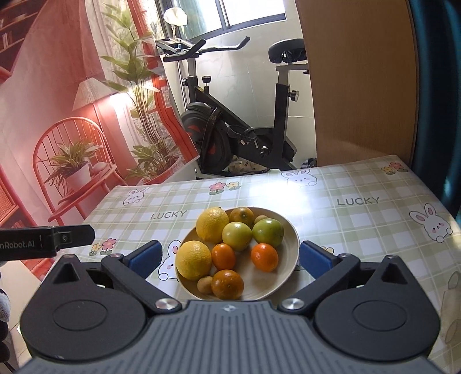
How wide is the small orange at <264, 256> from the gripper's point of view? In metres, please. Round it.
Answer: I'd put it at 0.04 metres.
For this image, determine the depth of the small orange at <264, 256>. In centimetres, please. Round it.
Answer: Estimated at 28 centimetres.
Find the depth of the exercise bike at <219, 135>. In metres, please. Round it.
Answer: The camera is 1.24 metres from the exercise bike at <219, 135>.
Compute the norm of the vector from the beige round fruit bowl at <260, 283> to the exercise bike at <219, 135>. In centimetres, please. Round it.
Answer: Roughly 107 centimetres in a straight line.
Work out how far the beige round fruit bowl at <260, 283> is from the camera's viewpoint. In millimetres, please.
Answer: Roughly 276 millimetres from the viewpoint.
